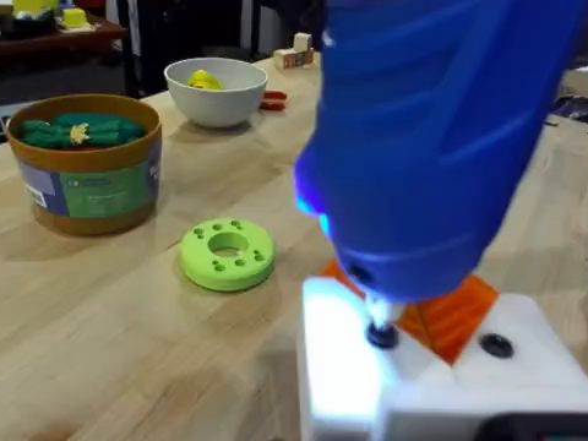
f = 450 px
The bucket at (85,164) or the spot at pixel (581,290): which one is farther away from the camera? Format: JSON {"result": "spot at pixel (581,290)"}
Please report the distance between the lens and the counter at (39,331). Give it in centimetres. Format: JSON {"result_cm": 34.0}
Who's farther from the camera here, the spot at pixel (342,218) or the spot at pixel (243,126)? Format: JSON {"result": "spot at pixel (243,126)"}
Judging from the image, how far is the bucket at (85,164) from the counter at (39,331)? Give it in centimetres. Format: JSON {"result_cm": 14.1}
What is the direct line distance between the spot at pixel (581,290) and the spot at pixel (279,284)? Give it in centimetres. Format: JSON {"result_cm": 29.9}
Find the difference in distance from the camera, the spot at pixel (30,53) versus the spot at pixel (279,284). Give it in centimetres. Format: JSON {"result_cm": 88.4}
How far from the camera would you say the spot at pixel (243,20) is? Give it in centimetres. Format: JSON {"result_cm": 255.1}
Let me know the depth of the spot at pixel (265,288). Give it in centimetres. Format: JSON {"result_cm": 40.3}
